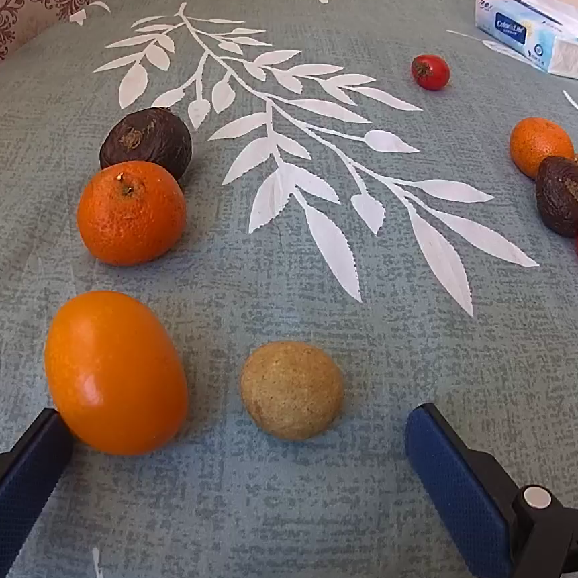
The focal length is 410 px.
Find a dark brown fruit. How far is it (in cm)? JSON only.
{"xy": [149, 134], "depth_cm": 16.1}
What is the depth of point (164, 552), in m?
0.090
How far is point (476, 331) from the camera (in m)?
0.126
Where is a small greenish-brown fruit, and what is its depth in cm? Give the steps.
Location: (291, 385)
Opposite edges: (240, 390), (343, 390)
Size in pixels = 343 - 240 = 103 px
True size: about 2.6 cm
Depth = focal length * true size / size in pixels = 410 * 2.6 / 103 = 10.3 cm
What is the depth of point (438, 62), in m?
0.219
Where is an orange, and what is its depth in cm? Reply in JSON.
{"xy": [115, 376], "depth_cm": 8.9}
